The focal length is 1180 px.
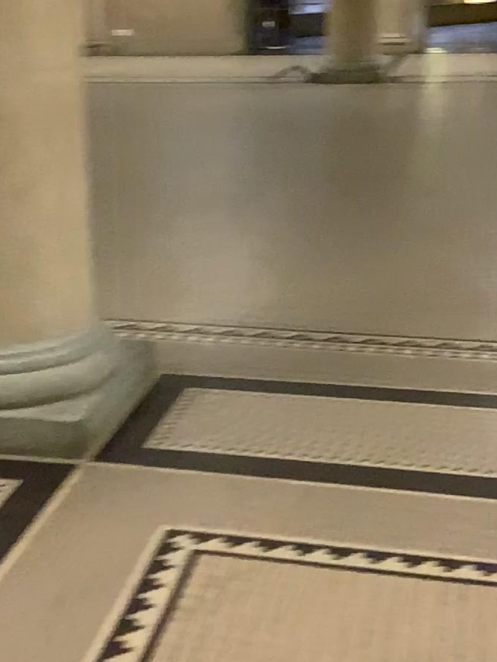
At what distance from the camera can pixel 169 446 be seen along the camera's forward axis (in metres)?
3.28

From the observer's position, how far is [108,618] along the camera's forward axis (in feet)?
8.02

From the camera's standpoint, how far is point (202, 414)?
351cm

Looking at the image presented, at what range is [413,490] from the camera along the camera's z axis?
3.01m

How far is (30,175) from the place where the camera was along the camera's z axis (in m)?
3.14

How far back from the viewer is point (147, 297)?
4.59m

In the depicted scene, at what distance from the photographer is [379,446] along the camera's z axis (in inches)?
129

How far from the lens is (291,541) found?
2.77m
